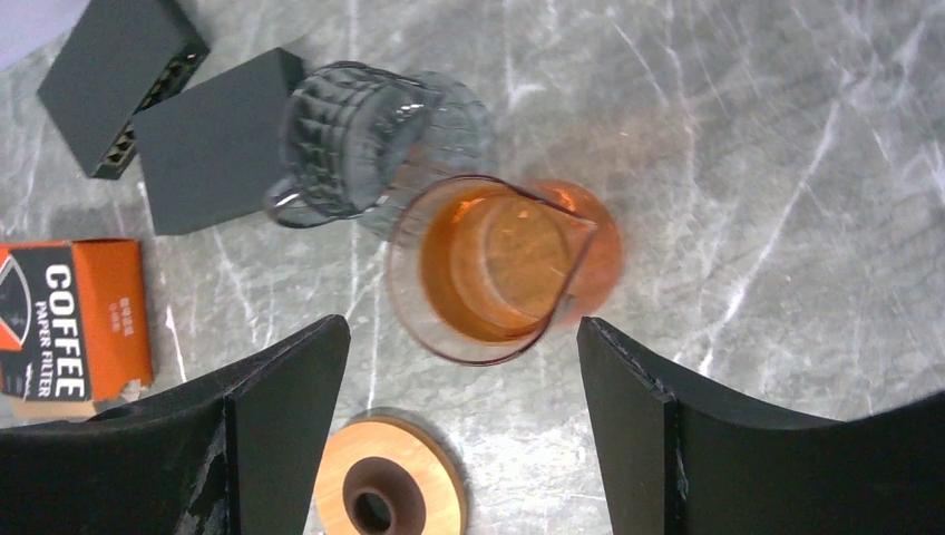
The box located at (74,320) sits 16.0 inches from the gripper's fingertips.
